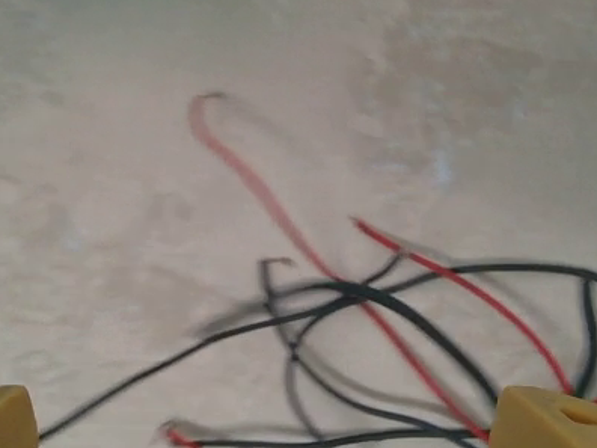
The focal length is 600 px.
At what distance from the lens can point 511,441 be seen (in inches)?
3.59

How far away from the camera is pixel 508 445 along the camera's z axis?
0.093 m

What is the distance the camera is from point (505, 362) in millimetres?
253

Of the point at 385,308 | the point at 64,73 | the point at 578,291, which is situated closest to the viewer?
the point at 578,291

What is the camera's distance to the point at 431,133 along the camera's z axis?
0.932ft

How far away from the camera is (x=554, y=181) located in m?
0.260

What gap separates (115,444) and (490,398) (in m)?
0.194

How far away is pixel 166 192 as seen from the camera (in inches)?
13.26

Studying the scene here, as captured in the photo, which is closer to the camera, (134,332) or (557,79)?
(557,79)

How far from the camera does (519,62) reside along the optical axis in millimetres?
275

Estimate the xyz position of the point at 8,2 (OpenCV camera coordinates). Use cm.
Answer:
(-22.1, -16.9, 43.0)

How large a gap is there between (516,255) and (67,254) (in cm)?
25.4

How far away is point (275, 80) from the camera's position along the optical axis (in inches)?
12.74

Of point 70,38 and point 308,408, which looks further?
point 70,38

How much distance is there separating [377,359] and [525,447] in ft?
0.618

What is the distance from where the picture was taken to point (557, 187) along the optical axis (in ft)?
0.849

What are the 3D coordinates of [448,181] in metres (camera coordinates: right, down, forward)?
(0.068, -0.020, 0.277)

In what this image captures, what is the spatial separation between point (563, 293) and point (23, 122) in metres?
0.346

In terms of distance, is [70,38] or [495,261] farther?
[70,38]

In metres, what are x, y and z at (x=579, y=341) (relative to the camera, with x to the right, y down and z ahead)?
(0.111, 0.046, 0.245)

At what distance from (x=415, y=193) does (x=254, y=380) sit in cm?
11.9

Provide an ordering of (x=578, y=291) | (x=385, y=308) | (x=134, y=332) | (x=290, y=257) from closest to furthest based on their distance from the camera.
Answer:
(x=578, y=291), (x=385, y=308), (x=290, y=257), (x=134, y=332)

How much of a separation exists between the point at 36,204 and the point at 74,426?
0.464 feet
